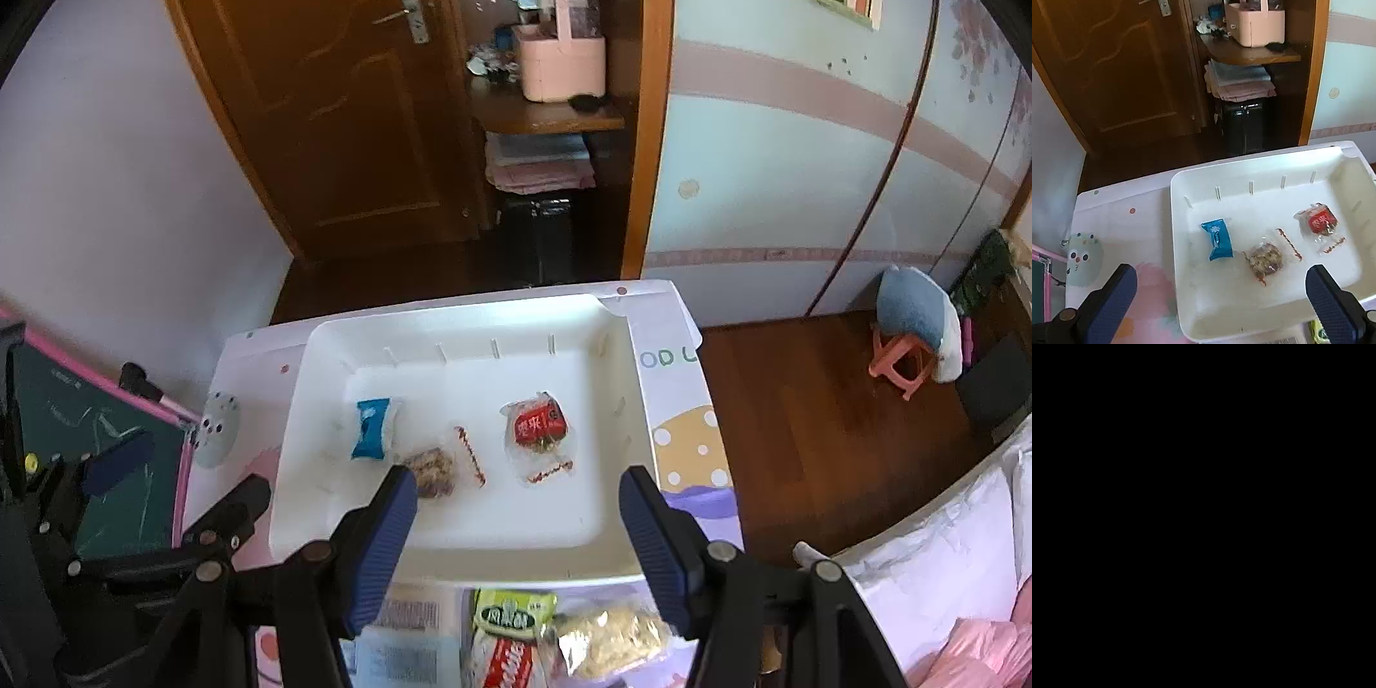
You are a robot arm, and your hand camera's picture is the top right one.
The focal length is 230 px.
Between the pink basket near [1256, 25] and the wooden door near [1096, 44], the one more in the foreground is the pink basket.
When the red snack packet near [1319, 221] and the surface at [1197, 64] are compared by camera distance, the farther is the surface at [1197, 64].
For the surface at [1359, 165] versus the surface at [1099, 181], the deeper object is the surface at [1099, 181].
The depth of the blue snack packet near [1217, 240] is 338 mm.
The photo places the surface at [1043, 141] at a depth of 1043 mm.
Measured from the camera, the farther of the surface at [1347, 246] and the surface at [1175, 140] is the surface at [1175, 140].
